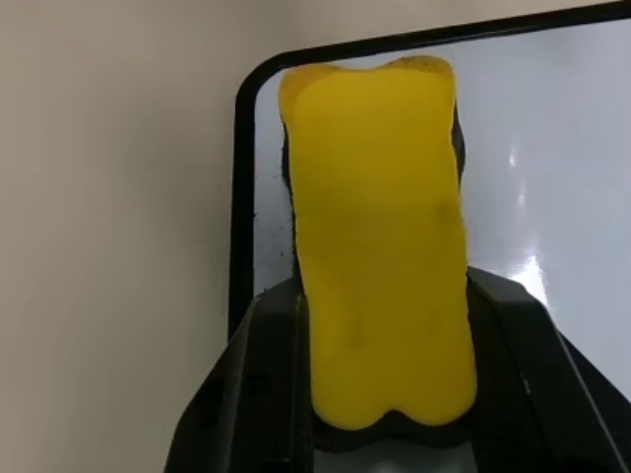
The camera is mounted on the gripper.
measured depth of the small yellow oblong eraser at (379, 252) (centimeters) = 9.2
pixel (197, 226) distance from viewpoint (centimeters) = 11.4
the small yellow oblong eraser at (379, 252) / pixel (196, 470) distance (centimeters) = 4.3
